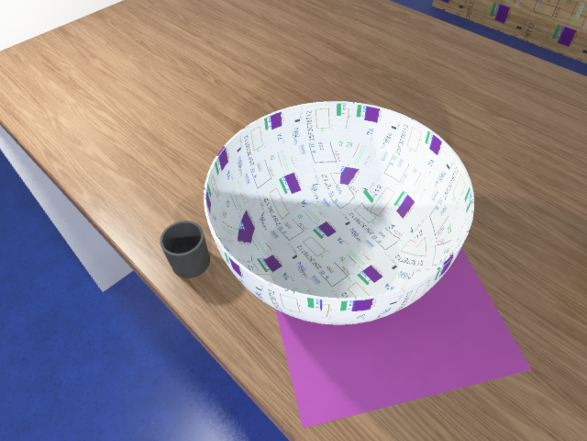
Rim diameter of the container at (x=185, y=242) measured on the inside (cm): 3.8
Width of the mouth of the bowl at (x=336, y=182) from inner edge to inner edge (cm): 22.8
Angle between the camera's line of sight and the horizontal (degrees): 51
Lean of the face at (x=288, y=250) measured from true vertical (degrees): 90
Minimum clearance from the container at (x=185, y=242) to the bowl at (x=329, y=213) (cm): 2.4
